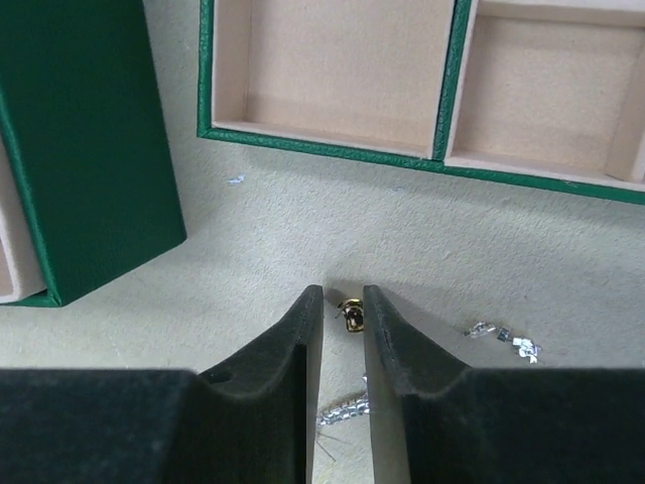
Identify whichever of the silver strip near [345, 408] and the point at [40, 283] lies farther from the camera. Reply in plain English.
That would be the silver strip near [345, 408].
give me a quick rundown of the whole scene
Two dark gripper jaws reach in from the bottom, with a tiny gold-coloured piece between their tips. Green boxes with pale lining sit along the top and left of a light surface. Some small silvery, sparkly pieces lie near the jaws.
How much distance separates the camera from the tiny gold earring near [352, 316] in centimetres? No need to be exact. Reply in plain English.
It's about 15 centimeters away.
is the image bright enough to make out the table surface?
Yes, the lighting is bright enough to see the table surface clearly.
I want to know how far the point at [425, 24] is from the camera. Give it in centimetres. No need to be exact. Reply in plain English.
I'd estimate 12 centimeters.
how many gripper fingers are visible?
There are two gripper fingers visible.
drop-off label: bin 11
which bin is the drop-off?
Bin 11
